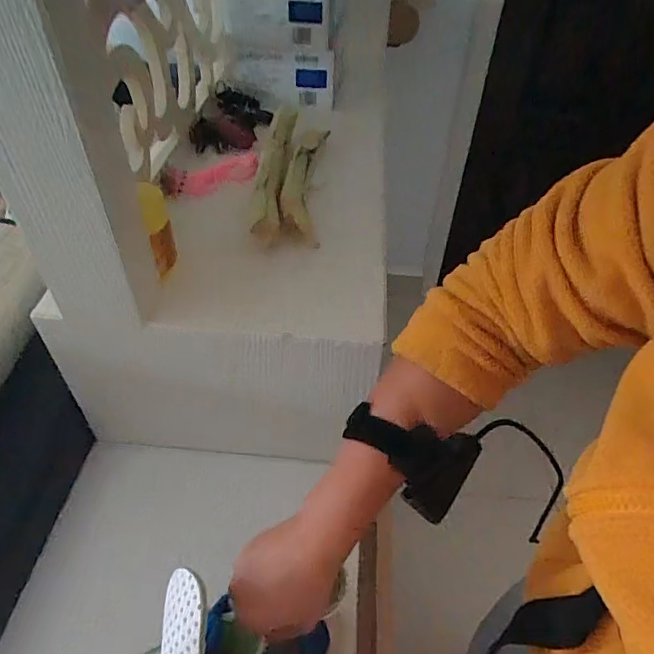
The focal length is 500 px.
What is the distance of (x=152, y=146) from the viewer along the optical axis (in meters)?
0.578

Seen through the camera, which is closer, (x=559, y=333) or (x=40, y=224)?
(x=559, y=333)

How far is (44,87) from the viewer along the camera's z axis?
31.5cm

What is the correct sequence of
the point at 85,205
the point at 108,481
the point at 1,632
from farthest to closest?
the point at 108,481 → the point at 1,632 → the point at 85,205

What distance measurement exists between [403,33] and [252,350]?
2.735ft

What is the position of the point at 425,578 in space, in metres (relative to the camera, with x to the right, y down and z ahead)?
(0.233, 0.597, 1.186)

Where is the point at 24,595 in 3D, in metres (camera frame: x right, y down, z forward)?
(-0.300, 0.266, 0.496)

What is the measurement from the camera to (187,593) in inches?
12.60

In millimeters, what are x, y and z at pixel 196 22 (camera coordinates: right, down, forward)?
(-172, -402, 661)

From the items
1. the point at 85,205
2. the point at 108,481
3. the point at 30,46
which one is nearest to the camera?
the point at 30,46

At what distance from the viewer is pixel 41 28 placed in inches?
11.36

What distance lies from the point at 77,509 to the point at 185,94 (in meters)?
0.536

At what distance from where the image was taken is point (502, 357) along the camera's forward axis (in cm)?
32.8

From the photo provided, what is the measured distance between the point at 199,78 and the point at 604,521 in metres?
0.770

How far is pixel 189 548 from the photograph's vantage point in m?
0.568

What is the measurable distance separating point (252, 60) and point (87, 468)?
0.578m

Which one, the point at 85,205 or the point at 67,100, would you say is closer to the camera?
the point at 67,100

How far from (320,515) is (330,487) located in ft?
0.065

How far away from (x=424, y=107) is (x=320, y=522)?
3.134 feet

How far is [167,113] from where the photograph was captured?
605mm

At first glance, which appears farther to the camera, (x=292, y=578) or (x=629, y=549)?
(x=292, y=578)

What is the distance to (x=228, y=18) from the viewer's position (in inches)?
26.93

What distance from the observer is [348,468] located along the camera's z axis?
35.3cm
